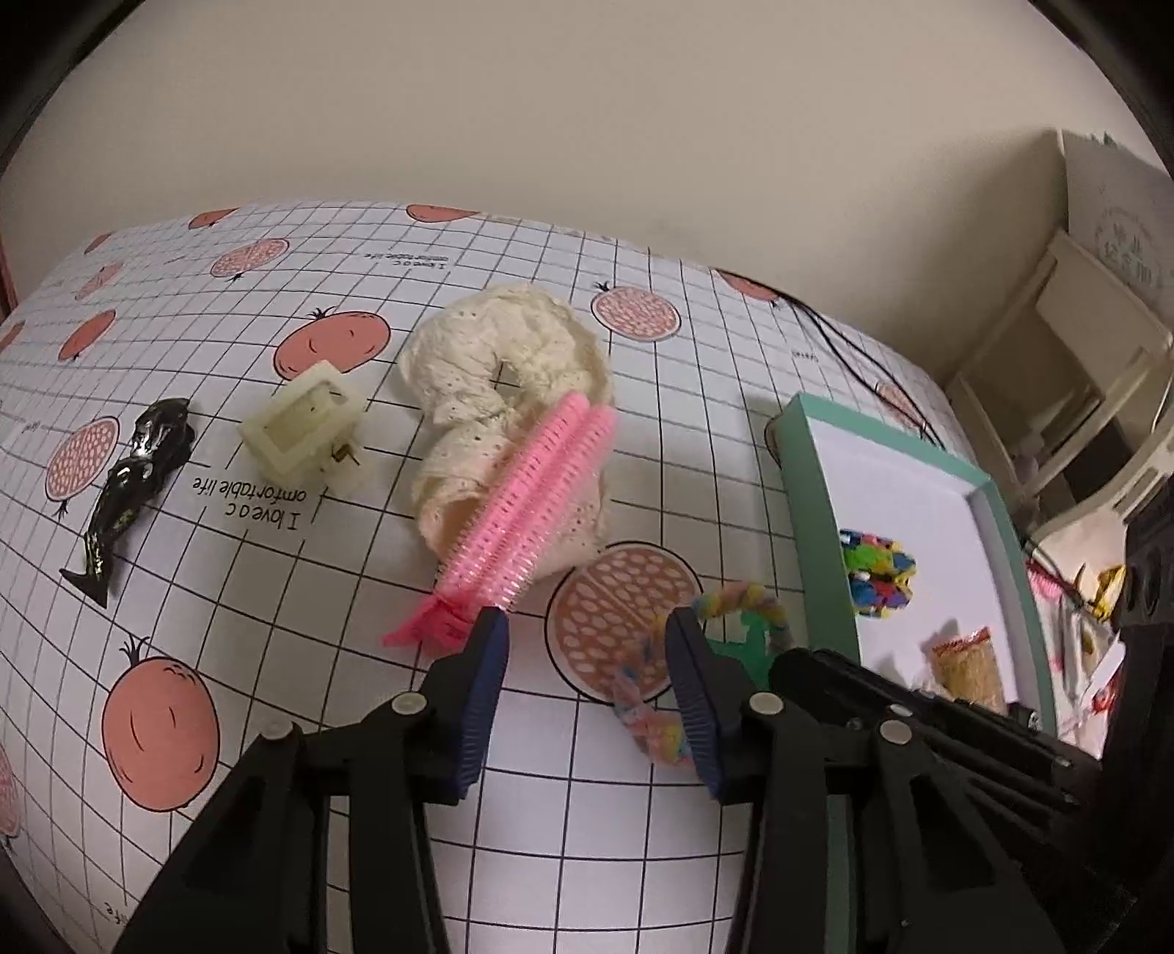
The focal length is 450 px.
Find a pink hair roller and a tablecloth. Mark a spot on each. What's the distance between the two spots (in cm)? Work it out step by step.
Pink hair roller: pixel (525, 507), depth: about 14.2 cm
Tablecloth: pixel (221, 624), depth: about 12.8 cm
Offset across the image: about 13.0 cm
Depth offset = 14.2 - 12.8 = 1.4 cm
Total distance = sqrt(offset across the image^2 + depth offset^2) = sqrt(13.0^2 + 1.4^2) = 13.1 cm
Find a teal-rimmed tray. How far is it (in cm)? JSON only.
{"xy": [808, 500], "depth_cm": 20.7}
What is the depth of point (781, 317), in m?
0.355
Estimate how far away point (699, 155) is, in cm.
31.4
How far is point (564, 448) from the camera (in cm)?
14.9
